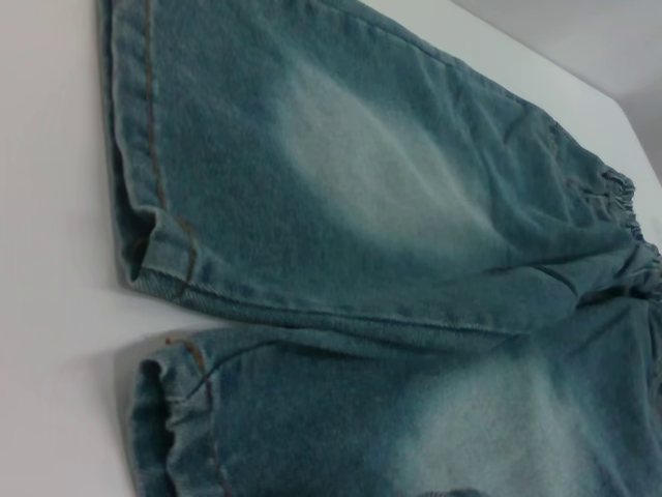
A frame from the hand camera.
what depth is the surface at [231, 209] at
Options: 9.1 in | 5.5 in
9.1 in

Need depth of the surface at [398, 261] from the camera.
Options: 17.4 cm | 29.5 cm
29.5 cm

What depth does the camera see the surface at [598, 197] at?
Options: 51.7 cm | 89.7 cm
51.7 cm

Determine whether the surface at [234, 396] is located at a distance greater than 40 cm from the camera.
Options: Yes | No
No

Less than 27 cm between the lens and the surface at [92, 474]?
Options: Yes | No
Yes

